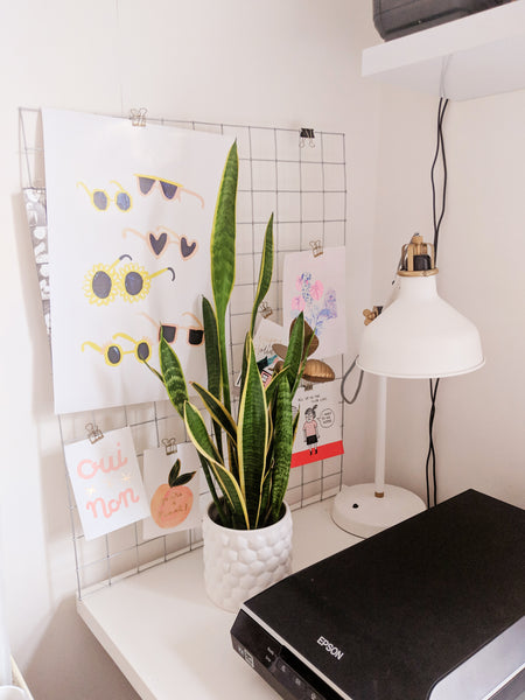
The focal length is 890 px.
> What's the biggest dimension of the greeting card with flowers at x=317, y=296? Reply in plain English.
The physical length of the greeting card with flowers at x=317, y=296 comes to roughly 0.17 m.
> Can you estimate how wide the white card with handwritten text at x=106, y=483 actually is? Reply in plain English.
The span of the white card with handwritten text at x=106, y=483 from edge to edge is 0.10 m.
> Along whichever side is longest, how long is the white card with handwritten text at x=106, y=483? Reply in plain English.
Tip to tip, the white card with handwritten text at x=106, y=483 measures about 0.14 m.
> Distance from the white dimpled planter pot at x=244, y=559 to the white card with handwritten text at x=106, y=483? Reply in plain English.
Measured point to point, the white card with handwritten text at x=106, y=483 and the white dimpled planter pot at x=244, y=559 are 0.22 m apart.
